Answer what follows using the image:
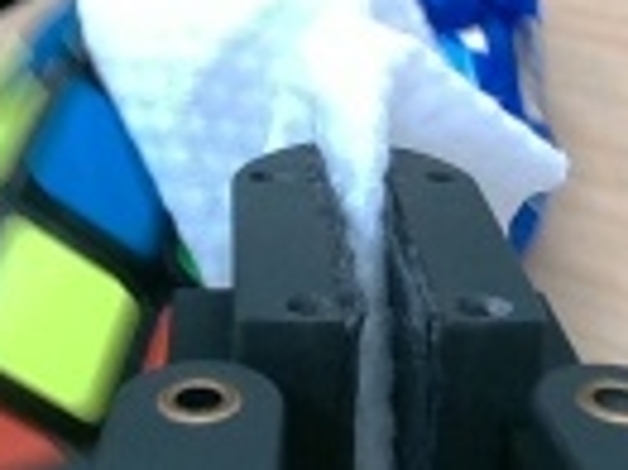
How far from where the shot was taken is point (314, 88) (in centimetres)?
11.5

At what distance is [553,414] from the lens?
0.228 ft

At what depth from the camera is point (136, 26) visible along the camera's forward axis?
13.8 cm

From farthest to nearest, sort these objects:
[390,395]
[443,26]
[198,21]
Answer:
[443,26] → [198,21] → [390,395]

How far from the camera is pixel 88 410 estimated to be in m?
0.13

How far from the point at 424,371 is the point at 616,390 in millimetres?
14

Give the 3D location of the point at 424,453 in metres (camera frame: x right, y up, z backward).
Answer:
(0.008, -0.016, -0.080)

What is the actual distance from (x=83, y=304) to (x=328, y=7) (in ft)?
0.16

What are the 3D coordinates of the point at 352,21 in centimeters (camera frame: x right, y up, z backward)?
(0.4, 2.5, -12.1)

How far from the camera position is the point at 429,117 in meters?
0.12

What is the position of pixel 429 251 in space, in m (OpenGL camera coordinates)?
(0.009, -0.001, -0.084)

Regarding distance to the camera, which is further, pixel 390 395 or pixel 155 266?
pixel 155 266

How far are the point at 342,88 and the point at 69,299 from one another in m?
0.05

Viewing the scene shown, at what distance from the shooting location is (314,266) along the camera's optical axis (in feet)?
0.27

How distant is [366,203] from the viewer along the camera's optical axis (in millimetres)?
99

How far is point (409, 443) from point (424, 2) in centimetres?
30.9

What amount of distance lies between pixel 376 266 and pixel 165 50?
5.3 centimetres

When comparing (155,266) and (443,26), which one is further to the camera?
(443,26)

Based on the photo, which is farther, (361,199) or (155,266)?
(155,266)

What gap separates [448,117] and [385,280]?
1.40 inches

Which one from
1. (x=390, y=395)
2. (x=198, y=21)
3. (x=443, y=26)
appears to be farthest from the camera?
(x=443, y=26)

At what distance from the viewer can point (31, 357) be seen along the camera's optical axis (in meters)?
0.12

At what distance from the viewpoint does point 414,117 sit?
0.12 m
